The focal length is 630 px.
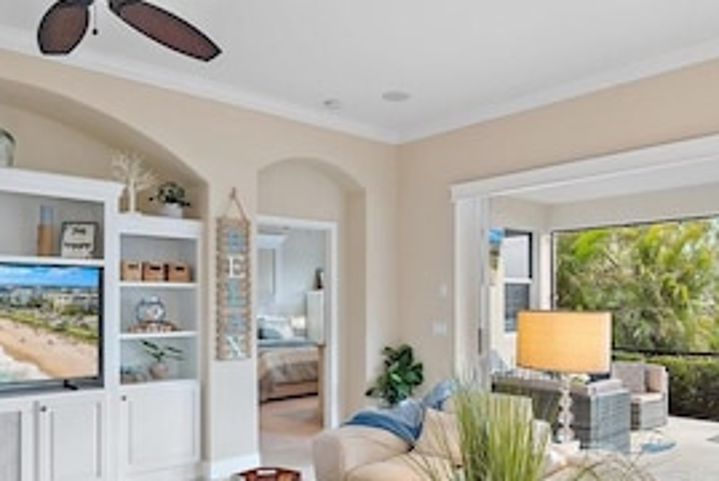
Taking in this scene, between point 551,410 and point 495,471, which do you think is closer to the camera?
point 495,471

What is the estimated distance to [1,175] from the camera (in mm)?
4012

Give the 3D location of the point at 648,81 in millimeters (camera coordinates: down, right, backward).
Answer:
(-1021, 1936, -4280)

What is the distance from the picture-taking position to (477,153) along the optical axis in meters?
5.39

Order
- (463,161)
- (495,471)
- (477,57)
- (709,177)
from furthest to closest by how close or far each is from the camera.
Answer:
1. (709,177)
2. (463,161)
3. (477,57)
4. (495,471)

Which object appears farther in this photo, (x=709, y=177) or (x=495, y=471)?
(x=709, y=177)

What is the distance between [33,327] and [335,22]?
2.68m

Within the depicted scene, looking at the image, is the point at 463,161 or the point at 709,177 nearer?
the point at 463,161

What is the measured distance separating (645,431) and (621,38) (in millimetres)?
4374

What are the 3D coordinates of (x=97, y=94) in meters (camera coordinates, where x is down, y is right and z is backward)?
(-0.91, -1.70, -4.36)

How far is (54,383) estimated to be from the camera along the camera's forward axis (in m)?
4.20

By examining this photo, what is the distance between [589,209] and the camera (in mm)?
8254

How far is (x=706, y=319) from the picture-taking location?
730 centimetres

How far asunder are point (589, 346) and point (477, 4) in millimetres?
1948

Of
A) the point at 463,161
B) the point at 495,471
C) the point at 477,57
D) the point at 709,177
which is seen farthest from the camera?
the point at 709,177

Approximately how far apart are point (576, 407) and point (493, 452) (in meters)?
4.57

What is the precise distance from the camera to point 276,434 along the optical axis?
6366 mm

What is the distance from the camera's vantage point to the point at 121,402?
14.2 ft

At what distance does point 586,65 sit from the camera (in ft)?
14.3

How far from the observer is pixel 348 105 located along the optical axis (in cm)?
529

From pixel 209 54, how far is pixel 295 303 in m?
6.86

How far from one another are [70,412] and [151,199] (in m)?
1.73

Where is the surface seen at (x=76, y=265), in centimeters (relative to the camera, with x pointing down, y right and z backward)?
(21, -187, -429)
